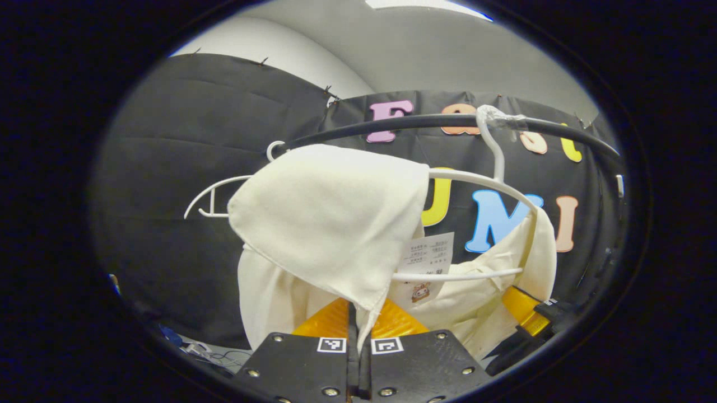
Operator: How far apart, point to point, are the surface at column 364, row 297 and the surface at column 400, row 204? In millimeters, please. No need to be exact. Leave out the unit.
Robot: 63
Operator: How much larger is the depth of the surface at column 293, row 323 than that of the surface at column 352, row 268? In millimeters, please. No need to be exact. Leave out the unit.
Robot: 22
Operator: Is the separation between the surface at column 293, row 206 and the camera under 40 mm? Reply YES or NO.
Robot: NO
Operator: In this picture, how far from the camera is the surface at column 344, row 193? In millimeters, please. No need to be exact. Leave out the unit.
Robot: 93
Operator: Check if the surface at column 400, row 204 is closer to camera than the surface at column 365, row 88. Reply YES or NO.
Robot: YES
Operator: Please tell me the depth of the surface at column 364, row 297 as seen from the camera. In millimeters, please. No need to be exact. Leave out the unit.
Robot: 87
